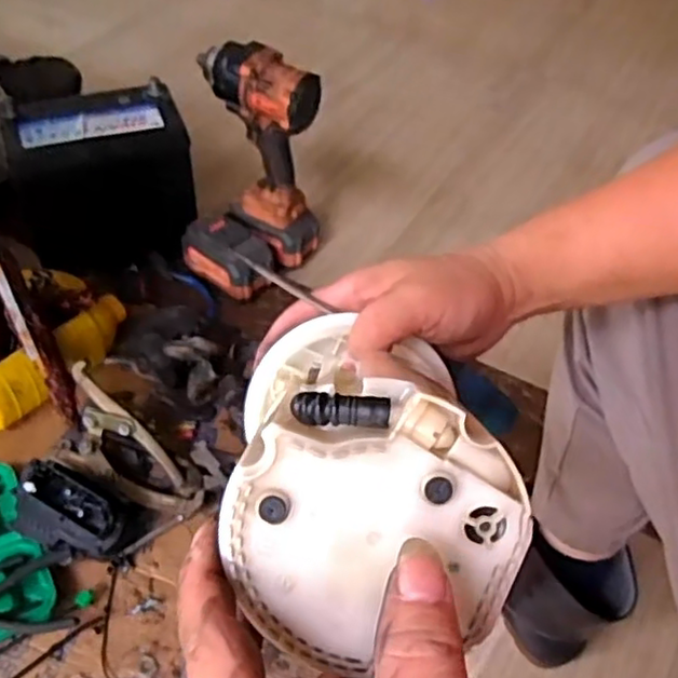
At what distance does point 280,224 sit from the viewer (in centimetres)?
108.2

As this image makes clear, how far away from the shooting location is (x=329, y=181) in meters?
1.294

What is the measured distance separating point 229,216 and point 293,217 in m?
0.095

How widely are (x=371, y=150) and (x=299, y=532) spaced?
121.4 cm

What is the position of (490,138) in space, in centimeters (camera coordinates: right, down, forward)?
(28.4, -36.6, 145.0)

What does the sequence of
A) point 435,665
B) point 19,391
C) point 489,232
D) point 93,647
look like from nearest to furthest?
point 435,665 → point 93,647 → point 19,391 → point 489,232

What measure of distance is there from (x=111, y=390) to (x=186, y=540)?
25.9 centimetres

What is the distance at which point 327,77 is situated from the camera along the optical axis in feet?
5.007

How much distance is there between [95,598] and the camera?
72.3 cm

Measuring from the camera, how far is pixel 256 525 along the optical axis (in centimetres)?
21.7

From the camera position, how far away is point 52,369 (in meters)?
0.818

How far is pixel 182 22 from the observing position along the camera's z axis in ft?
5.558

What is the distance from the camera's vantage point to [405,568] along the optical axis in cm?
19.6

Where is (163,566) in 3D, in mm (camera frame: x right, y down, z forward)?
(-195, 252, 756)

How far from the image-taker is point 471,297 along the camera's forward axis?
38.4 cm

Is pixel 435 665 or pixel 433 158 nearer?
pixel 435 665

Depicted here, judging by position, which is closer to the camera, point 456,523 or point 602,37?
point 456,523

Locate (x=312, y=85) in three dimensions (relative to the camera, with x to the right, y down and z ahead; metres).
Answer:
(-0.035, -0.308, 0.964)

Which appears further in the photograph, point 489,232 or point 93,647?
point 489,232

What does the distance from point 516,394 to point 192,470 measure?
44.3 centimetres

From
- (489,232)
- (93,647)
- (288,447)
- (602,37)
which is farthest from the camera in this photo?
(602,37)

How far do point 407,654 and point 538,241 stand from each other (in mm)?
273

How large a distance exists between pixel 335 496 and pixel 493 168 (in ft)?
4.095
